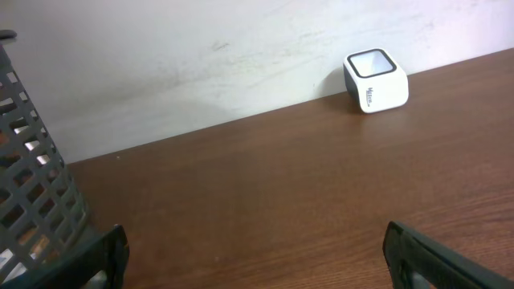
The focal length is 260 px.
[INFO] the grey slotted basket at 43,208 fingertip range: 349 millimeters
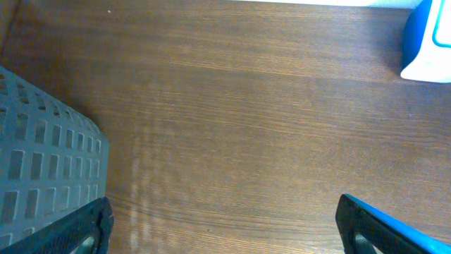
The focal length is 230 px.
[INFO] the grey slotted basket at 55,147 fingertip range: 258 millimeters
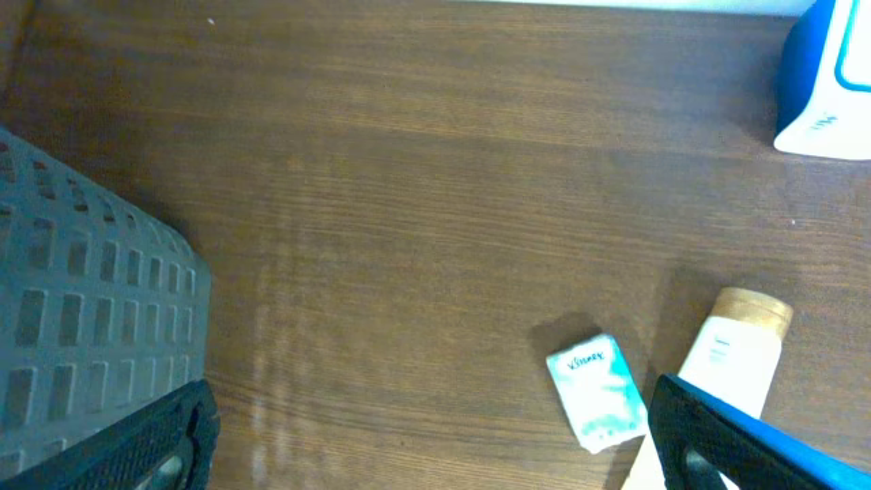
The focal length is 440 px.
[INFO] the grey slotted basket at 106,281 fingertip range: 258 millimeters
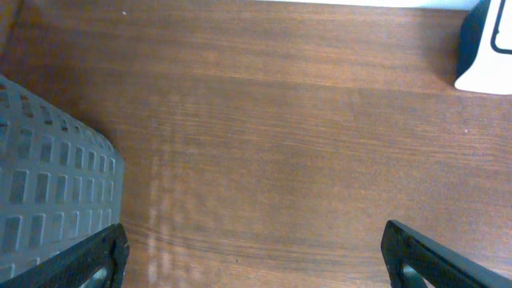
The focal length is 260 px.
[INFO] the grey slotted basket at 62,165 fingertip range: 258 millimeters
